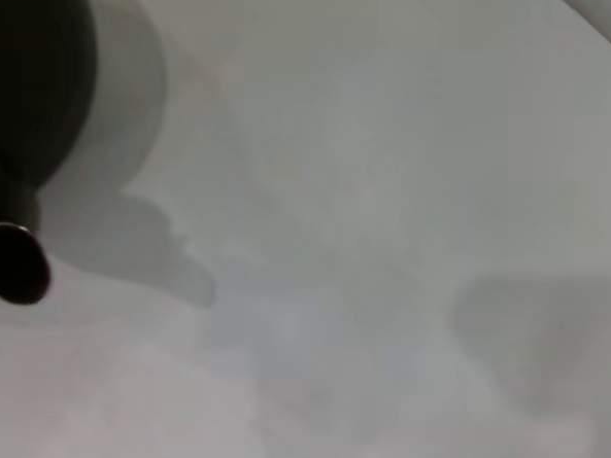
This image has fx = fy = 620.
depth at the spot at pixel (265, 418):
20.6 centimetres
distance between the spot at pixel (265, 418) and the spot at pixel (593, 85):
18.5 centimetres
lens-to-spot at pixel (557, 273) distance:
23.0 centimetres
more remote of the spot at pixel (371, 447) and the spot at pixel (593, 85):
the spot at pixel (593, 85)
